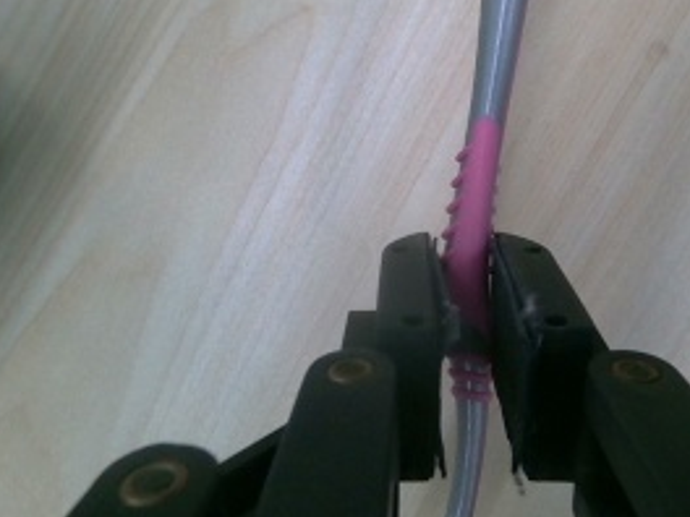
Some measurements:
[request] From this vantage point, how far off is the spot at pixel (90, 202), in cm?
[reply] 16.0 cm.
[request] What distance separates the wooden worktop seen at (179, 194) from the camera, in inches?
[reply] 6.2 in.
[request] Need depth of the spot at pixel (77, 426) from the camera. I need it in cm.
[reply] 16.3 cm.
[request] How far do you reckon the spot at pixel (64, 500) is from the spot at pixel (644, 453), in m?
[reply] 0.160 m.
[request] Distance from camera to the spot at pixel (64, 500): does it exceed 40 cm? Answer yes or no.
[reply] No.
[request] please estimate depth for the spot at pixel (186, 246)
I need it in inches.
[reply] 6.2 in.
